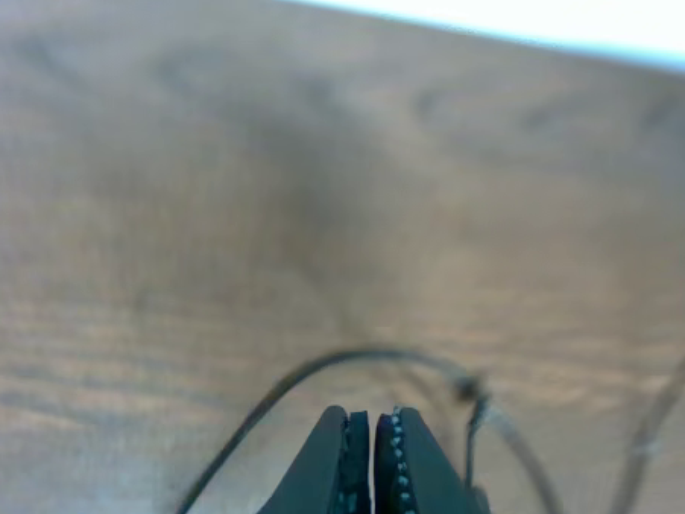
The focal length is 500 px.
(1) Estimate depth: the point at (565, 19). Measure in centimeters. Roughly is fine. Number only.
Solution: 46
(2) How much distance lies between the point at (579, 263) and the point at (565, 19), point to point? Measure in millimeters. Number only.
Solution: 242
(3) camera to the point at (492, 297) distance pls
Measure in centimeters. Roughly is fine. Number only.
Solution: 37
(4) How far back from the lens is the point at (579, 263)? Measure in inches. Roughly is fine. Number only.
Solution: 16
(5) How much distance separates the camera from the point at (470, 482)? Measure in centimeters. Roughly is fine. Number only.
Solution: 32
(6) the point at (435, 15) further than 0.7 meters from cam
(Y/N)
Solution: N
